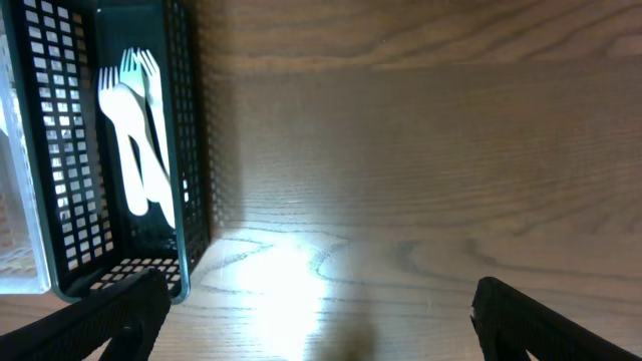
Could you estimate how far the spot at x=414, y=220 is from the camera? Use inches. Looking through the camera, the spot at x=414, y=220 is about 13.7 inches away.
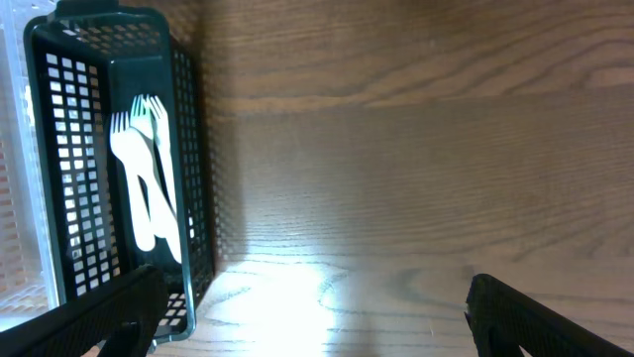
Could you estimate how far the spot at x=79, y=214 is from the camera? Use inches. Looking through the camera, the spot at x=79, y=214 is about 12.3 inches away.
